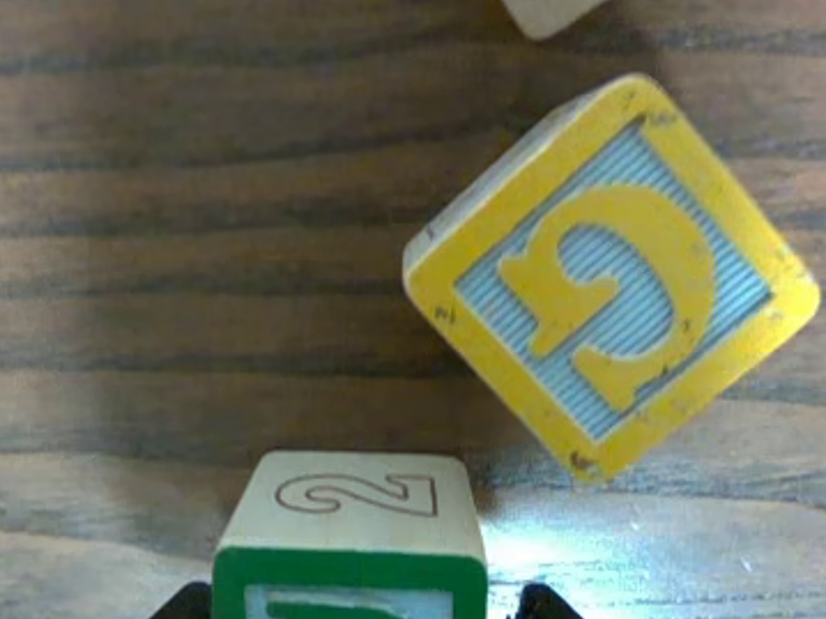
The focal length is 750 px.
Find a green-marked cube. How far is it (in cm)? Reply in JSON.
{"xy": [350, 567], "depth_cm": 8.0}
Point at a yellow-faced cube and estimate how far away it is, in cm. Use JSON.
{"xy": [613, 284], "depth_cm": 7.2}
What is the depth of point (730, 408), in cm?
10.5
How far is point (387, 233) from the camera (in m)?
0.10
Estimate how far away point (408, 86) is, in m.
0.10
